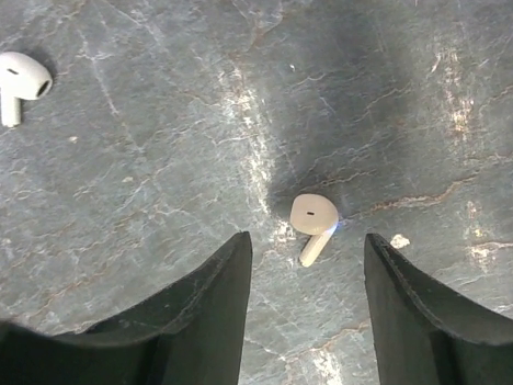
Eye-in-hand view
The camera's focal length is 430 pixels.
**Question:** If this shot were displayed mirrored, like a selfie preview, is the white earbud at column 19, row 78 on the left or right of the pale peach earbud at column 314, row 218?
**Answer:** right

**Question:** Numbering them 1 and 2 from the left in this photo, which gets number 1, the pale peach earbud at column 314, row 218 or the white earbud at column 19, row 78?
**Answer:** the white earbud

